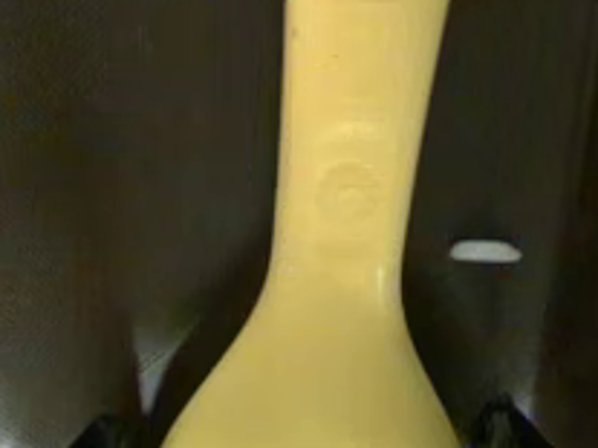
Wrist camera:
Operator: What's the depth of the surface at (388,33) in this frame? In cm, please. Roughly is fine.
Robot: 8 cm
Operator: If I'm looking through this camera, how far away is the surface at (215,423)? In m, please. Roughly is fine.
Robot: 0.09 m
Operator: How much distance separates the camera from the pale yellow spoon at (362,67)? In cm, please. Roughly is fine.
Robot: 8 cm
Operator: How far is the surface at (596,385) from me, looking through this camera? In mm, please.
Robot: 97 mm
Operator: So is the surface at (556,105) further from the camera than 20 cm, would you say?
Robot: Nope
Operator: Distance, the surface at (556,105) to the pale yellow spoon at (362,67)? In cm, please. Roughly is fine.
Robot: 2 cm
